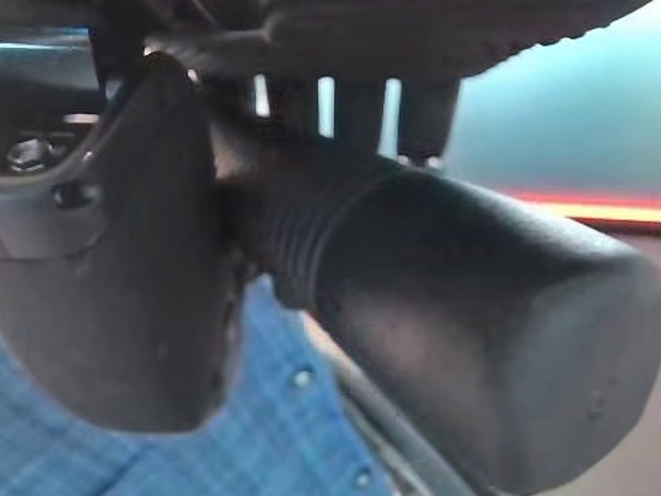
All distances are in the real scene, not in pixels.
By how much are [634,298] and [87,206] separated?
72 millimetres

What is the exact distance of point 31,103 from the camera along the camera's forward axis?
0.189 feet

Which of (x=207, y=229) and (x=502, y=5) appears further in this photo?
(x=207, y=229)

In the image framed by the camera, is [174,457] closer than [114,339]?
No

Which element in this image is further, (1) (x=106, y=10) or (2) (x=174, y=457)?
(2) (x=174, y=457)

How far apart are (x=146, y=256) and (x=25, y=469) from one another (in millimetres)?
102

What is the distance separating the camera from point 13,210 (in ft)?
0.171

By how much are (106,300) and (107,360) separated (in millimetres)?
13

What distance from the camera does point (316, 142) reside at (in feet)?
0.269

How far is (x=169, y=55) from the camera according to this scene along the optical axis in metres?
0.062

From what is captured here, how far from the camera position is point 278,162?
80mm

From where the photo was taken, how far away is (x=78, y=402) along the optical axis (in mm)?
77

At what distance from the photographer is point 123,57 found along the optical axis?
58mm

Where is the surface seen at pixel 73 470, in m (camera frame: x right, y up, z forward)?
(-0.079, -0.068, 0.133)

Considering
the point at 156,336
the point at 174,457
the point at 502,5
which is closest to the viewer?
the point at 502,5

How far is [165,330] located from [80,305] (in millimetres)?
15

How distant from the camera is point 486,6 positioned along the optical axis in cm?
5.1

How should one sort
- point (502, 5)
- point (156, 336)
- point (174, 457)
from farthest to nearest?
point (174, 457)
point (156, 336)
point (502, 5)

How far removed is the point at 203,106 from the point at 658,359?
8.1 cm

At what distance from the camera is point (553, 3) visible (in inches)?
2.00

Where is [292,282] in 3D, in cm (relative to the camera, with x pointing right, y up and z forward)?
(-0.7, -0.6, 7.5)

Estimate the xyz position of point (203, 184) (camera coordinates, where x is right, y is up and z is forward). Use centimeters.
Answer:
(-2.3, 1.1, 7.6)

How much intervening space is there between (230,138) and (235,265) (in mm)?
26
